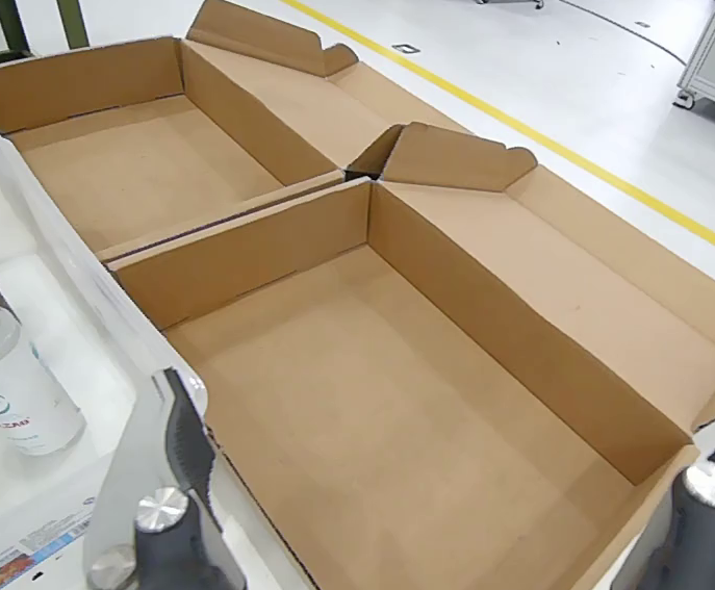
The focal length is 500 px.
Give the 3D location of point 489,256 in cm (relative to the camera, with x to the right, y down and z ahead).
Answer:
(10.1, -3.0, 38.7)

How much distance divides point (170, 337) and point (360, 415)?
0.153 metres

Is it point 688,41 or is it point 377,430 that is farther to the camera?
point 688,41

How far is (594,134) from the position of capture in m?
2.152

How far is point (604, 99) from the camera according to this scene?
247.2 centimetres

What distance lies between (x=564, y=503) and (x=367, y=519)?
13.1 cm

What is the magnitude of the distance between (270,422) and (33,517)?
14.4 cm

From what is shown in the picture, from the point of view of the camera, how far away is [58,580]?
0.872 feet

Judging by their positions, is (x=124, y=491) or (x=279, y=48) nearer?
(x=124, y=491)

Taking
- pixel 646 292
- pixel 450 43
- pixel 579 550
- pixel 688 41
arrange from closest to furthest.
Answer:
1. pixel 579 550
2. pixel 646 292
3. pixel 450 43
4. pixel 688 41

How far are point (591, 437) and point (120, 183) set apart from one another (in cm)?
48.0

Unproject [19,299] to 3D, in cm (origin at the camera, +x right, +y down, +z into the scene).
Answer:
(-25.4, 0.5, 42.6)

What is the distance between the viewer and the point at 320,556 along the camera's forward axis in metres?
0.281

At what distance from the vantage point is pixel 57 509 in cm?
23.0

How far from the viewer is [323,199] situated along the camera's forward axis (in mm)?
420

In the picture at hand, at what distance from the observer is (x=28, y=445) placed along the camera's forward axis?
32.4 cm

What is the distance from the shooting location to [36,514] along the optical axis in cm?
22.5

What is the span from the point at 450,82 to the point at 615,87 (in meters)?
1.049

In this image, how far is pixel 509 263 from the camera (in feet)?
1.278

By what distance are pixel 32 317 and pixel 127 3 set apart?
271.2cm

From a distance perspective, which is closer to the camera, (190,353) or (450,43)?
(190,353)

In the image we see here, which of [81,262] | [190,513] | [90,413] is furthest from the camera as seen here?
[90,413]

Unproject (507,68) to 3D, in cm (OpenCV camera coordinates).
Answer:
(77.2, -119.9, 260.9)
